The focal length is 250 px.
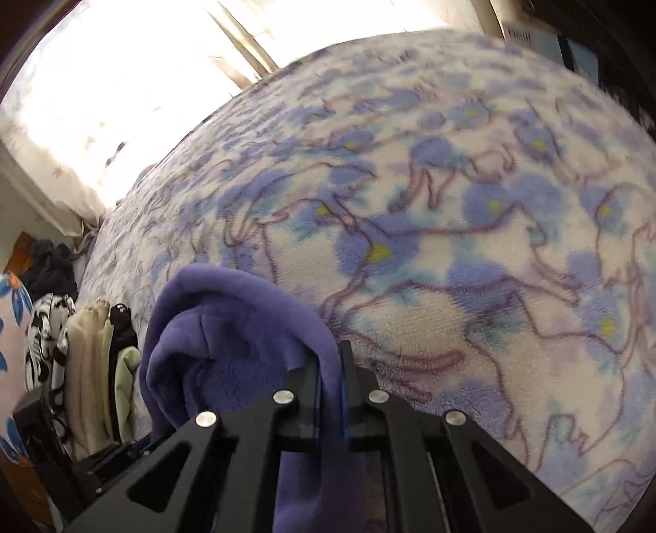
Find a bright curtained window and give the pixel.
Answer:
(123, 82)

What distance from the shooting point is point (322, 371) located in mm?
95

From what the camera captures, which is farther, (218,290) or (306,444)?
(218,290)

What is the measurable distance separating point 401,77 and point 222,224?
0.300 m

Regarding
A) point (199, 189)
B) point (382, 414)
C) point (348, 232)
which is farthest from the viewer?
point (199, 189)

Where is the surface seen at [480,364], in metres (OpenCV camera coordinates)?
(0.076, 0.042, 0.105)

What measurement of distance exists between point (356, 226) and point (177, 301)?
12.9 cm

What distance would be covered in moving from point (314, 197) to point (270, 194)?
5.2 cm

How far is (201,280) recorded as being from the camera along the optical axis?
13.1 centimetres

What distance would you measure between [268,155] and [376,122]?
132mm

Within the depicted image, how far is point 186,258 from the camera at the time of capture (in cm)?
24.8

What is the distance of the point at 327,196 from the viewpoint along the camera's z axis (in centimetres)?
19.4

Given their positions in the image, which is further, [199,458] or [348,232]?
[348,232]

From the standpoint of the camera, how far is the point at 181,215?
11.49 inches

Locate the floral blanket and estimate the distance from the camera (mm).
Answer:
(472, 246), 132 mm

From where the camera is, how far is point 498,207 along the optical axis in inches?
5.23

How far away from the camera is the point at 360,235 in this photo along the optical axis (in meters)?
0.167

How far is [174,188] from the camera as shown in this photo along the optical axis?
36.8 cm

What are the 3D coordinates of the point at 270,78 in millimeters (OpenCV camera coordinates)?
(-163, -570, 515)
